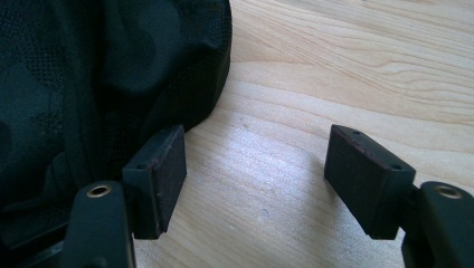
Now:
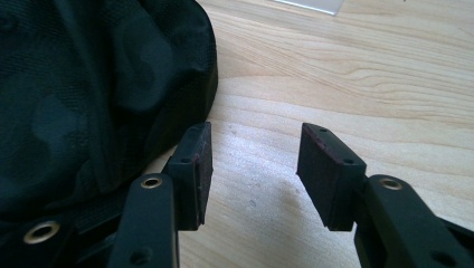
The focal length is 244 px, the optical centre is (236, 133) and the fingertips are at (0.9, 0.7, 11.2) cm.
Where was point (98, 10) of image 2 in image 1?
out of view
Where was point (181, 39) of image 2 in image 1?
[191, 9]
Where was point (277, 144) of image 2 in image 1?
[296, 143]
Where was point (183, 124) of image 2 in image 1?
[187, 112]
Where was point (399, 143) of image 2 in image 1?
[439, 151]
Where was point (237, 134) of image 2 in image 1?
[249, 128]
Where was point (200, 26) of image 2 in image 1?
out of view
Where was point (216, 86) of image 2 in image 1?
[227, 70]
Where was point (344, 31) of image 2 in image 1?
[375, 18]
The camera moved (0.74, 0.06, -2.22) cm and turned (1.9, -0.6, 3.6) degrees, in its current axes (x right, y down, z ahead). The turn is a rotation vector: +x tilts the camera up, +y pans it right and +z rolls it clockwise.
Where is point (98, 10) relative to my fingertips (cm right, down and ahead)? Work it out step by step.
Match in image 1: out of view, so can't triangulate
Estimated depth ≈ 9.9 cm
Right of the camera = (x − centre x) × depth ÷ focal length = (98 − 236) × 9.9 ÷ 244 = -5.6 cm
Down from the camera = (y − centre y) × depth ÷ focal length = (10 − 133) × 9.9 ÷ 244 = -5.0 cm
From the fingertips = (right, down, depth) − fingertips = (-5.6, -5.0, 9.9) − (0.9, 0.7, 11.2) = (-6.5, -5.7, -1.3) cm
Between the fingers? no
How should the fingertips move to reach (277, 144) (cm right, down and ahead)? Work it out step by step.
Match in image 1: (296, 143)
Lens distortion: small
Without the rotation = (296, 143) rotated by (-1.9, 0.6, -3.6) degrees = (300, 147)
Disparity in x = 300 − 277 = 23 px
Pixels from centre = 300 − 236 = 64 px
Depth = (focal length × move right − pixels from centre × move ahead) ÷ disparity = (244 × 0.74 − 64 × (-2.22)) ÷ 23 = (180.56 − (-142.08)) ÷ 23 = 322.64 ÷ 23 = 14.0 cm
Right of the camera = (x − centre x) × depth ÷ focal length = (277 − 236) × 14.0 ÷ 244 = 2.4 cm
Down from the camera = (y − centre y) × depth ÷ focal length = (144 − 133) × 14.0 ÷ 244 = 0.6 cm
From the fingertips = (right, down, depth) − fingertips = (2.4, 0.6, 14.0) − (0.9, 0.7, 11.2) = (1.5, -0.1, 2.8) cm
Between the fingers? no
